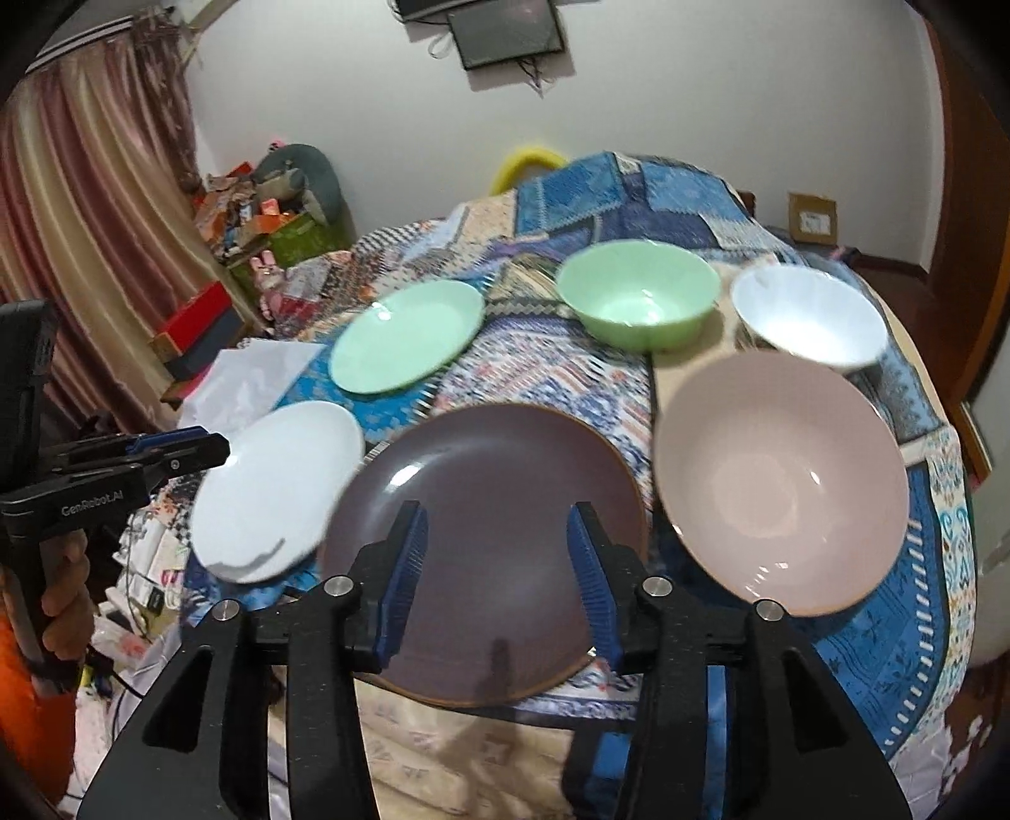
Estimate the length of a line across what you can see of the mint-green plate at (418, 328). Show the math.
Real span ≈ 18.6 cm
Edges: (331, 376), (481, 295)
Span in pixels = √((481 - 331)² + (376 - 295)²) = 170 px
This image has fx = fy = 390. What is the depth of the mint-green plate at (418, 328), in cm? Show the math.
Distance from the camera = focal length · real span / span in pixels = 390 · 18.6 / 170 = 42.7 cm
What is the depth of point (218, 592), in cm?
25.6
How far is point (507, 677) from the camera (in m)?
0.153
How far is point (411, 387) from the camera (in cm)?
34.9
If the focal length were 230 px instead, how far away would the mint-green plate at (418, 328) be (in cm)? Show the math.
Distance from the camera = focal length · real span / span in pixels = 230 · 18.6 / 170 = 25.2 cm
